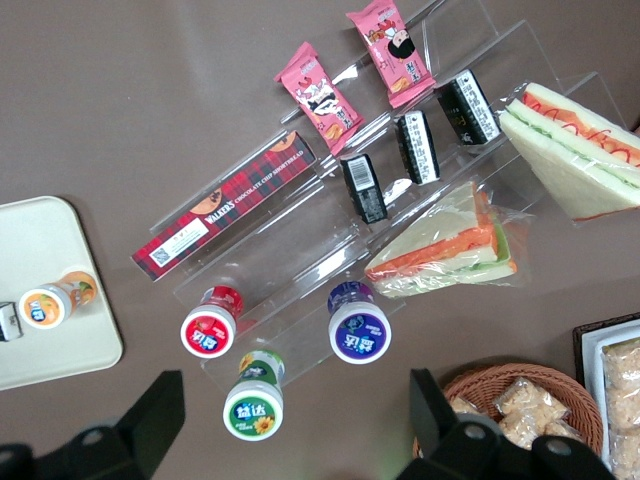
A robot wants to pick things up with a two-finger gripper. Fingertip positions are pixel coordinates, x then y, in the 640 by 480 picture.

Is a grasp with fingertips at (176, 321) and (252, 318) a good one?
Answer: Yes

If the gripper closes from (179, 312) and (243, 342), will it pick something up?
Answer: Yes

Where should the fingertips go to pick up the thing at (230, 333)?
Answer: [[183, 306], [245, 336]]

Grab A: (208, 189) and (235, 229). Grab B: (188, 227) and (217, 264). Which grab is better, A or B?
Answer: A

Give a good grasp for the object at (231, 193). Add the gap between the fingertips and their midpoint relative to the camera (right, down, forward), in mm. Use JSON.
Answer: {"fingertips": [[210, 184], [244, 226]], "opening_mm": 62, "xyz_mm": [-115, -42, 458]}

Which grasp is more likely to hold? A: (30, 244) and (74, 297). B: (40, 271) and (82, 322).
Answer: B

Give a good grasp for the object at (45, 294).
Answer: [[39, 276], [75, 321]]

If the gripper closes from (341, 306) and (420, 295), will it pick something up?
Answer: No

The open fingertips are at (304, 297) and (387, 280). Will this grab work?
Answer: No

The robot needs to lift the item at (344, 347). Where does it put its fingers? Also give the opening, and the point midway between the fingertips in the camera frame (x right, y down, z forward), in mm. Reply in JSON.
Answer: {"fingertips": [[318, 333], [394, 311]], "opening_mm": 75, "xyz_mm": [31, 78, 368]}

